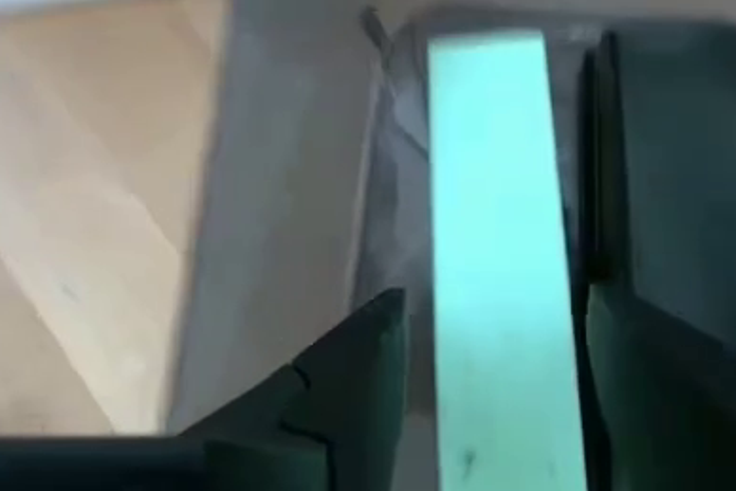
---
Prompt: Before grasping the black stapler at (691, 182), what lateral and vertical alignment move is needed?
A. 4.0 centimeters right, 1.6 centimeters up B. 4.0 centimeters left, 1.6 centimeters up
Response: A

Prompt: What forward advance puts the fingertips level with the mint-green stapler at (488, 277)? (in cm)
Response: 1.5 centimeters

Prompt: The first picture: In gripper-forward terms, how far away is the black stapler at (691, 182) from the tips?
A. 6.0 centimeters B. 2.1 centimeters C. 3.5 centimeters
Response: B

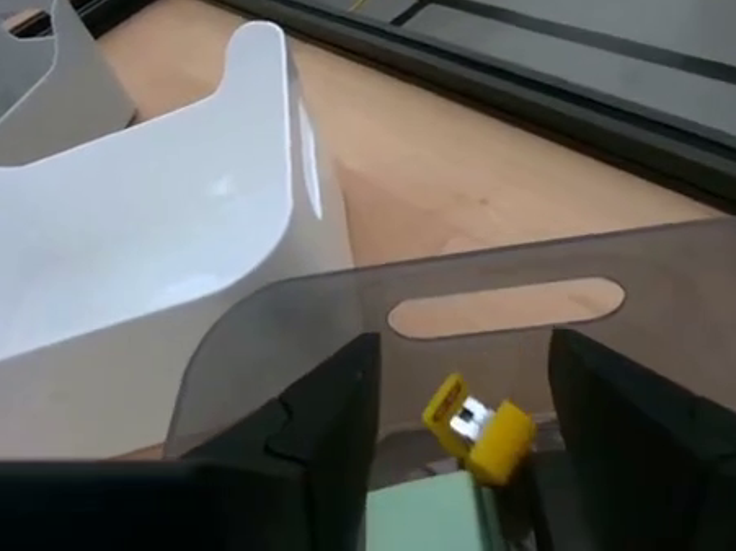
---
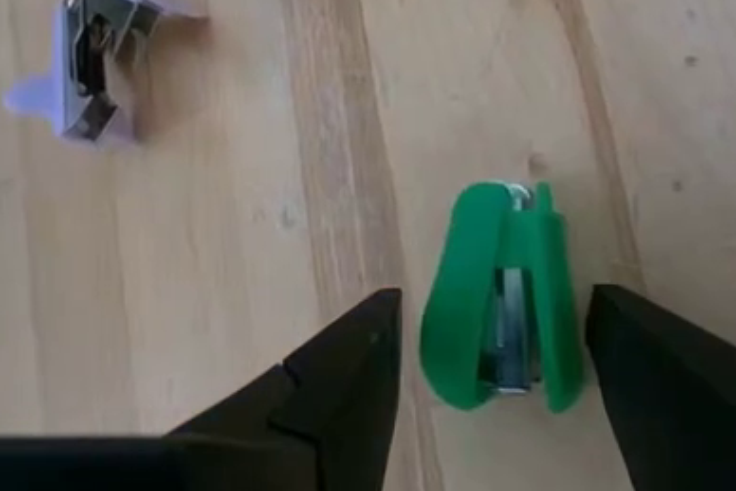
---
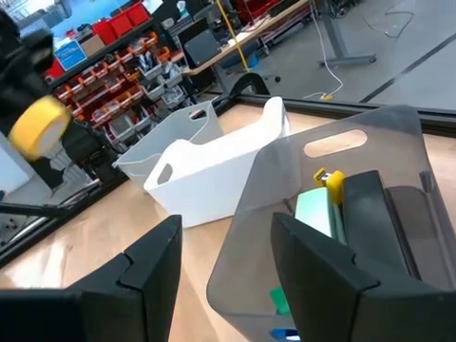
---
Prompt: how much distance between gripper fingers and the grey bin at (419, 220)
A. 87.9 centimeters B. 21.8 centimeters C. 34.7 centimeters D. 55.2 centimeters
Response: B

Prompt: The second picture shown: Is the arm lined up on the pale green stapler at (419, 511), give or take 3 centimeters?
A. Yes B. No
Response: B

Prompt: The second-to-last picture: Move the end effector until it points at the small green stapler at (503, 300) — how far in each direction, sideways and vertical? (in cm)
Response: 0.0 centimeters right, 0.6 centimeters up

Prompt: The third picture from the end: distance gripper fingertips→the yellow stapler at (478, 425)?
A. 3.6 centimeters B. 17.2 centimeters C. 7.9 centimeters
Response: A

